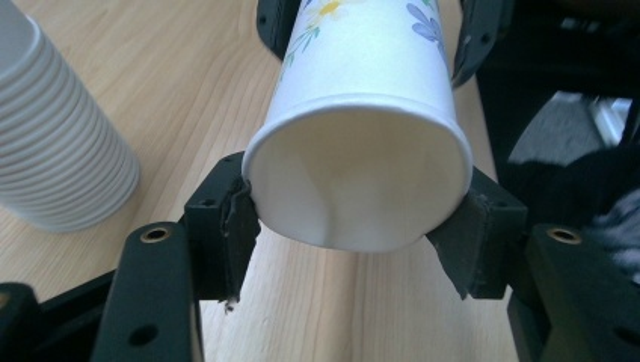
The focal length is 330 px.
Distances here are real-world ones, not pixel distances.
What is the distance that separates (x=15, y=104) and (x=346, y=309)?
0.587 ft

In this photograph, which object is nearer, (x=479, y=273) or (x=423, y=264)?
(x=479, y=273)

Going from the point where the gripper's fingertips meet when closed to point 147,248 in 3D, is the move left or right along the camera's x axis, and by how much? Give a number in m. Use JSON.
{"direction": "left", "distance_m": 0.046}

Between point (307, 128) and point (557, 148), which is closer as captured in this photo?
point (307, 128)

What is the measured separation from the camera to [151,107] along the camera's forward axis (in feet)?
0.865

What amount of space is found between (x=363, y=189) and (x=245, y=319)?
12.3 centimetres

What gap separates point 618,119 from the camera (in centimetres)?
110.4

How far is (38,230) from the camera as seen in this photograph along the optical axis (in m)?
0.201

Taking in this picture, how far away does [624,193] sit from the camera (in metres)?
0.248

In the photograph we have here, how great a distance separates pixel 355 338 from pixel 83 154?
0.173 m

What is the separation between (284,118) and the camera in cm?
6.8

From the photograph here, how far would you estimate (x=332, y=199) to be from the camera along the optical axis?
0.085 m

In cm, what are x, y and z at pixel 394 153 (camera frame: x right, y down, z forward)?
(1.7, -0.6, 7.4)

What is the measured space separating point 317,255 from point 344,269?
1.7 cm

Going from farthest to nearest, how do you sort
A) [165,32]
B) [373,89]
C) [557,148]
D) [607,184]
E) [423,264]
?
[557,148] → [165,32] → [607,184] → [423,264] → [373,89]

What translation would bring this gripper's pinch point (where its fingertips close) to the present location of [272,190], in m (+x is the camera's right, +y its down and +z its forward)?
(-0.022, 0.001, -0.027)

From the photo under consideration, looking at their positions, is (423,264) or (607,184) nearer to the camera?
(423,264)

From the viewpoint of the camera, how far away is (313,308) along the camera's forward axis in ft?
0.569

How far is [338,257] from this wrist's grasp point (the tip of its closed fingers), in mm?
89

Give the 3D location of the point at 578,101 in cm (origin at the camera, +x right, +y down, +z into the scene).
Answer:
(93.4, -28.7, 117.3)

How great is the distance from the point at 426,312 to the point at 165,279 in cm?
15.0

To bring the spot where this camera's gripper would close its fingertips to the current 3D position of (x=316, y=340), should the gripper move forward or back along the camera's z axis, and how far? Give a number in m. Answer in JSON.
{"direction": "forward", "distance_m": 0.053}

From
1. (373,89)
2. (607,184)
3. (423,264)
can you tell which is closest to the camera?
(373,89)

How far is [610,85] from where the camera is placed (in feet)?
1.063

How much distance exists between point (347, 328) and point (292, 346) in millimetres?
30

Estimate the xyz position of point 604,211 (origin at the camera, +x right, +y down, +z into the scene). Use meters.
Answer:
(0.211, 0.023, 0.241)

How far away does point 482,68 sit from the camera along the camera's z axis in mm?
323
